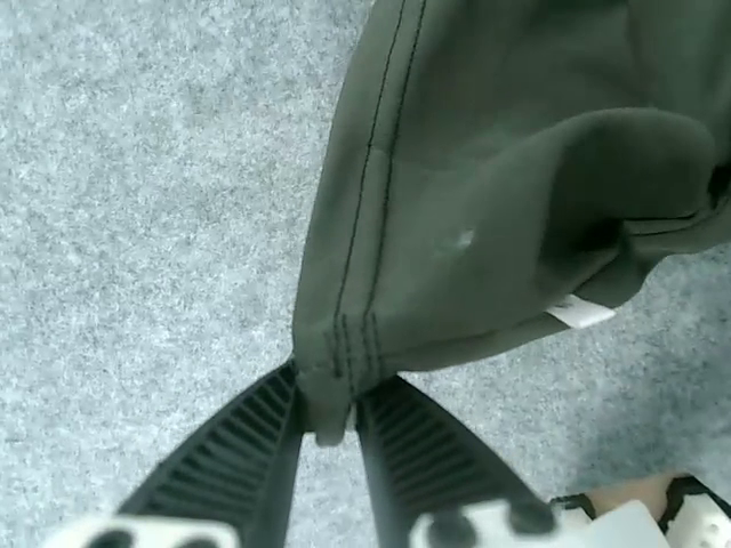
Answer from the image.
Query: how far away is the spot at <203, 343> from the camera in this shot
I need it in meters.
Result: Approx. 0.239 meters.
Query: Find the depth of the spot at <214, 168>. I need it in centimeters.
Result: Approx. 21.8 centimeters.
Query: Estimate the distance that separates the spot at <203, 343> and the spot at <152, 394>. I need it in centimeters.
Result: Approx. 3.9 centimeters.
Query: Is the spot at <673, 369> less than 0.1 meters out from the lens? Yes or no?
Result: No.
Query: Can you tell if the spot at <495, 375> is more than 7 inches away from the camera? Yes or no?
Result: Yes.
